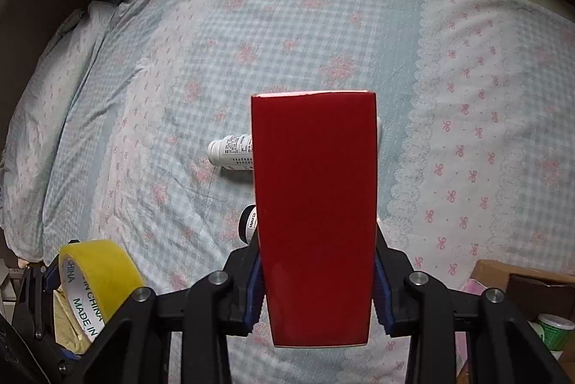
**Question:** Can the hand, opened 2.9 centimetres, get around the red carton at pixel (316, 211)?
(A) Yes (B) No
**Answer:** B

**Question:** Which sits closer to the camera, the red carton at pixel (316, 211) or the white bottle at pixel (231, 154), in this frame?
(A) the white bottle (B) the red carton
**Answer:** B

